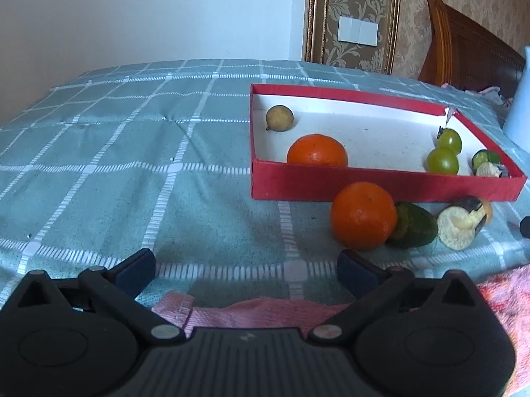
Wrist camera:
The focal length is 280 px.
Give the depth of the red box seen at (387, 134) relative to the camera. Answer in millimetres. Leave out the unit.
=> 307
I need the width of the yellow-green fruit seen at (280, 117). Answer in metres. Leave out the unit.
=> 0.030
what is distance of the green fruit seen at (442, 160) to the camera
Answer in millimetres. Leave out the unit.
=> 216
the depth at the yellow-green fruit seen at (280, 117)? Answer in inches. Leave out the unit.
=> 11.0
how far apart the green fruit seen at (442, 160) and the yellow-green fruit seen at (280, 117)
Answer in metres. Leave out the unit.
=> 0.173
